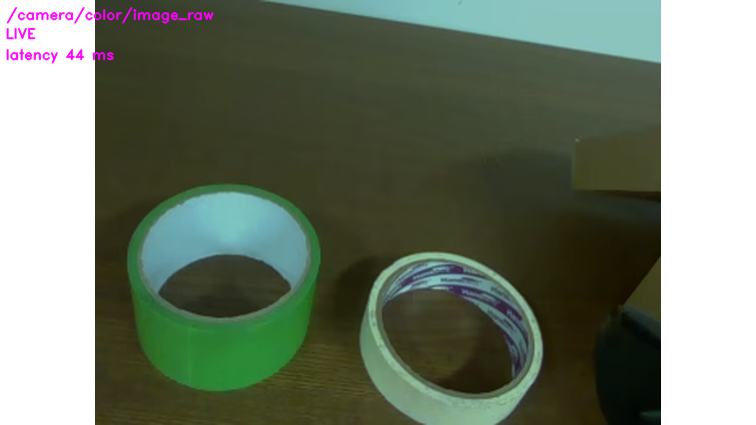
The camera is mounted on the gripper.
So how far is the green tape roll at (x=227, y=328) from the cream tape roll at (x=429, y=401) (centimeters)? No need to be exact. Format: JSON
{"answer_cm": 10}
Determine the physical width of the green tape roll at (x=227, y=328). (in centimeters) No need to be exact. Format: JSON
{"answer_cm": 8}
